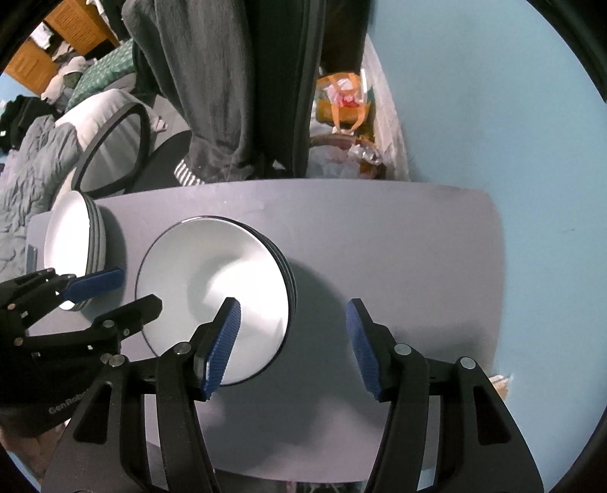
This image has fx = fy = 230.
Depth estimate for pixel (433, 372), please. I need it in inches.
about 2.6 inches
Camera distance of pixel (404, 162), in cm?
about 51.7 centimeters
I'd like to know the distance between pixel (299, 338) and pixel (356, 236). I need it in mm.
about 113 millimeters
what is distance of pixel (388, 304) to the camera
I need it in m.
about 0.208 meters
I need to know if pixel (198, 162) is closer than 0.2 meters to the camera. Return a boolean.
false
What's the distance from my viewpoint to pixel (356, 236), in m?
about 0.219 meters
